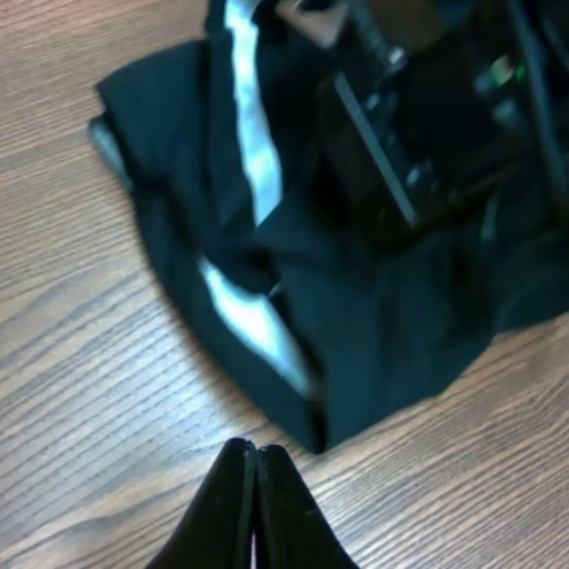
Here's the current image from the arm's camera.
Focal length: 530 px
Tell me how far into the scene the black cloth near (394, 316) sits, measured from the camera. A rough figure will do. approx. 30 centimeters
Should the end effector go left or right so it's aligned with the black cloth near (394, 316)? right
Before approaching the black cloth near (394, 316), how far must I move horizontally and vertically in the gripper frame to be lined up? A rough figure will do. right by 8 centimeters; down by 8 centimeters
